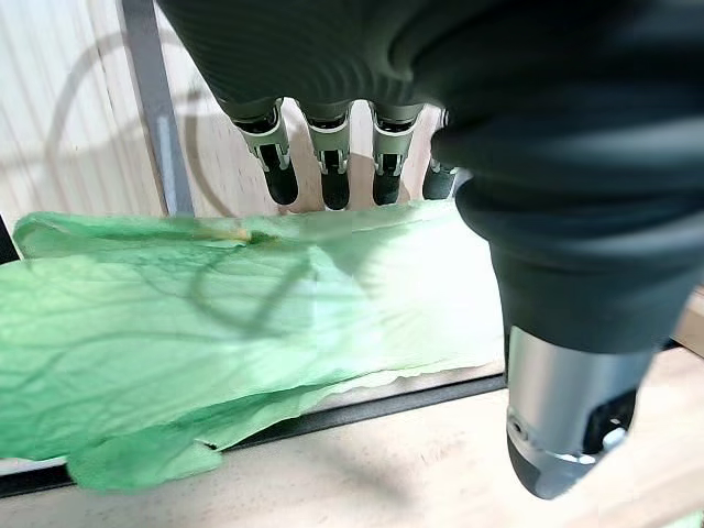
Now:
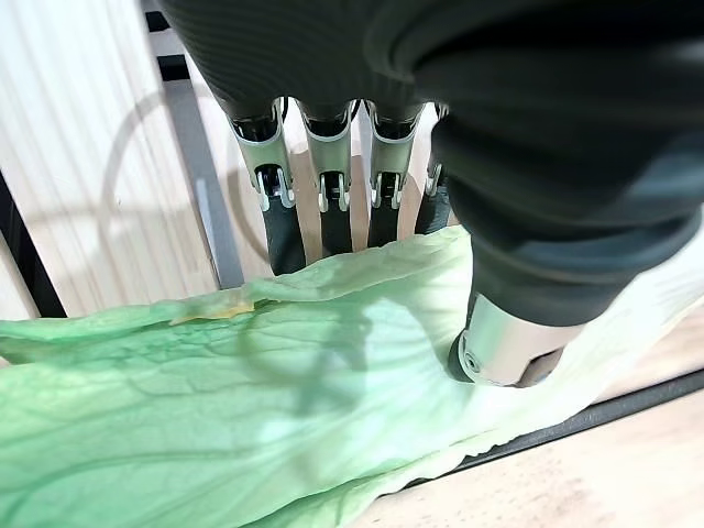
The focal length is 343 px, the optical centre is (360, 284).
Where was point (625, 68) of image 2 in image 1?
on the gripper
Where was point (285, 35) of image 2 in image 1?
on the gripper
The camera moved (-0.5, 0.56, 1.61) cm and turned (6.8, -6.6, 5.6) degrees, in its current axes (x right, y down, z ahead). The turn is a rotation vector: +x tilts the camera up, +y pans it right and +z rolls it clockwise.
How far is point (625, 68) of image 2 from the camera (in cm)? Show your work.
In image 1: it moves with the camera, so can't triangulate
Depth by eye ~ 3.8 cm
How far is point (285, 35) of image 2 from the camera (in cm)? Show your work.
In image 1: it moves with the camera, so can't triangulate
Depth by eye ~ 6.0 cm
